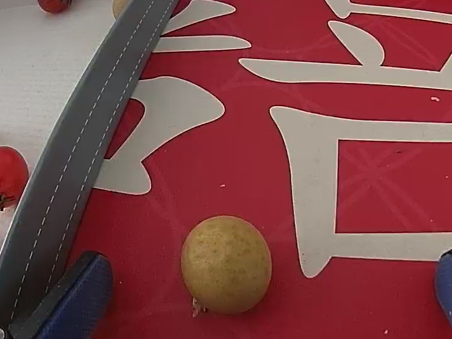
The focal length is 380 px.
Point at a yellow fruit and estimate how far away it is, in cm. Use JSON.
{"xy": [226, 264], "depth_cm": 9.7}
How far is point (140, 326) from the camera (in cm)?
10.4
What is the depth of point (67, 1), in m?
0.203
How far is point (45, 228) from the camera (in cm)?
10.6
